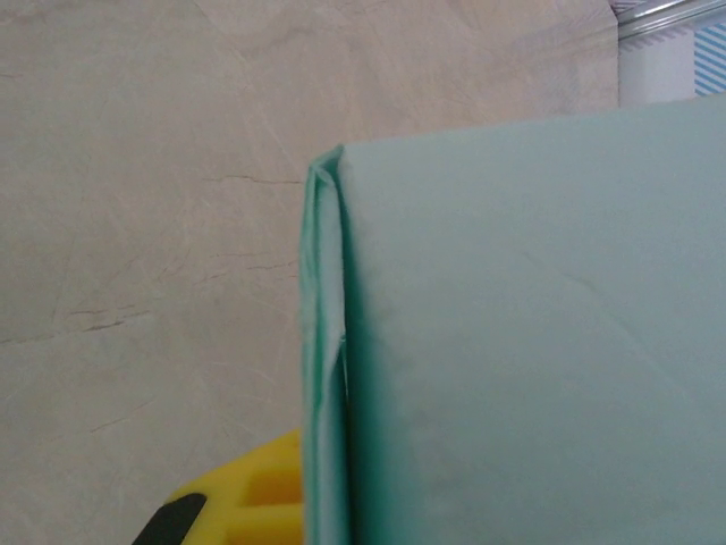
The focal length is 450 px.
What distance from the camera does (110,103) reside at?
0.408 feet

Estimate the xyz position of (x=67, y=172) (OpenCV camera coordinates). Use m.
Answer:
(-0.076, -0.027, 0.116)

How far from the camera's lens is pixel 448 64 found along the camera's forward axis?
0.260 metres

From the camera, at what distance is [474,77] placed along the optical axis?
28.4 cm

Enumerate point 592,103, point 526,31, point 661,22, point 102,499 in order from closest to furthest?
point 102,499, point 526,31, point 592,103, point 661,22

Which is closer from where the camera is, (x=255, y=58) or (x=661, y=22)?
(x=255, y=58)

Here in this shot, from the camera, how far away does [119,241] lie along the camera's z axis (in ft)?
0.413

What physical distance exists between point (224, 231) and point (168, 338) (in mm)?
39

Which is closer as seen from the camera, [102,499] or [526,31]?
[102,499]

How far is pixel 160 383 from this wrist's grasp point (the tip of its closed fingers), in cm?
7.3

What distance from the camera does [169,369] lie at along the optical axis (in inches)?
5.35

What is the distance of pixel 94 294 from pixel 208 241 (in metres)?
0.038

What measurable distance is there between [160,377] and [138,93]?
0.278 ft

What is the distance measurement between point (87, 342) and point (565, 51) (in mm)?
465

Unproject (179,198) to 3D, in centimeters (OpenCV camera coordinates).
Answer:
(-5.5, -2.4, 13.9)

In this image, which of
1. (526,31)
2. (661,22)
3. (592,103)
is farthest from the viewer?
(661,22)

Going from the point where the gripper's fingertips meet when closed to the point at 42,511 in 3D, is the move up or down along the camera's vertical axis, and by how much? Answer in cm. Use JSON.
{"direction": "down", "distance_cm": 2.5}

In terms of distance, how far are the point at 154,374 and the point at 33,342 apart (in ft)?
0.108

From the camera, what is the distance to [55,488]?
0.372ft

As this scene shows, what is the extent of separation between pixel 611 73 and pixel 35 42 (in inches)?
24.52

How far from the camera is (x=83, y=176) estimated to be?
119 millimetres

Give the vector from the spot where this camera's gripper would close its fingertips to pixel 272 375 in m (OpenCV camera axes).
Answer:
(-0.032, 0.002, 0.072)

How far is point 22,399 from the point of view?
109 mm

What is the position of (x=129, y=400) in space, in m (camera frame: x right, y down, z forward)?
(-0.065, 0.036, 0.127)

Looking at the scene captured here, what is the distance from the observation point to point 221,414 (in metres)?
0.149

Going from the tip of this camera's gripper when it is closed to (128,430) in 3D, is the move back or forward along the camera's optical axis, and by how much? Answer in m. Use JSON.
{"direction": "forward", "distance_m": 0.034}

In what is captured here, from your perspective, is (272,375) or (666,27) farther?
(666,27)
